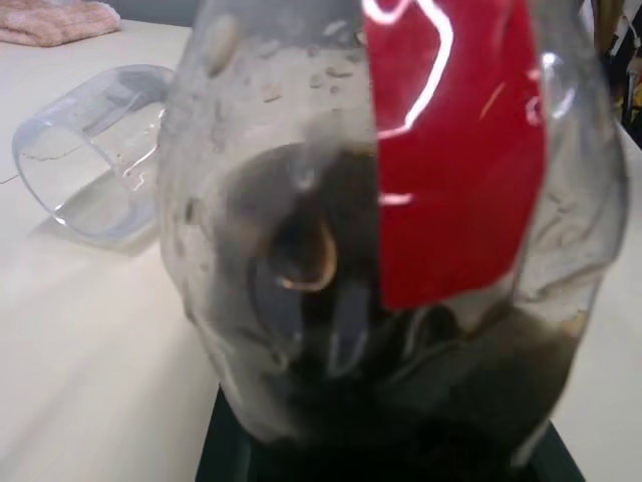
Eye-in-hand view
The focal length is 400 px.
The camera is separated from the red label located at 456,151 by 0.102 m.
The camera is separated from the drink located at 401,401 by 0.081 m.
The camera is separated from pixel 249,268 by 0.109 m.
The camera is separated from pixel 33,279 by 0.182 m.
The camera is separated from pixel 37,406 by 0.136 m.
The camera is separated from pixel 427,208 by 0.091 m.
